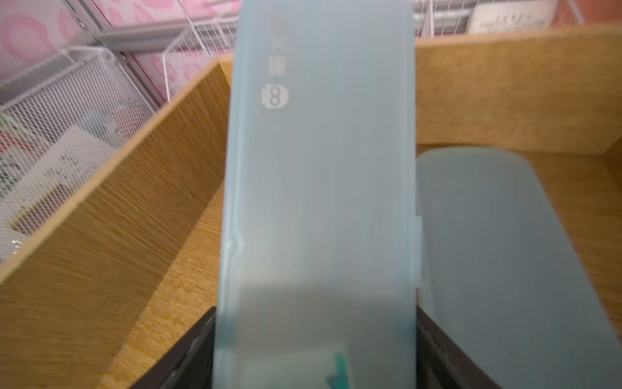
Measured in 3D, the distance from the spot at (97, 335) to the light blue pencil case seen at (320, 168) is 0.171 metres.
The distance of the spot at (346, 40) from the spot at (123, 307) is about 0.195 metres.
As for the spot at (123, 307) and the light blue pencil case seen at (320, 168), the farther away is the spot at (123, 307).
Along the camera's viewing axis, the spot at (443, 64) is 0.146 metres out.
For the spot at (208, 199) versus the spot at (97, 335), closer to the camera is the spot at (97, 335).
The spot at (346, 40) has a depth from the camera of 0.078 metres.
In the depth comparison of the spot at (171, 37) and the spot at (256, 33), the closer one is the spot at (256, 33).
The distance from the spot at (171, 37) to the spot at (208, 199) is 0.348 metres.
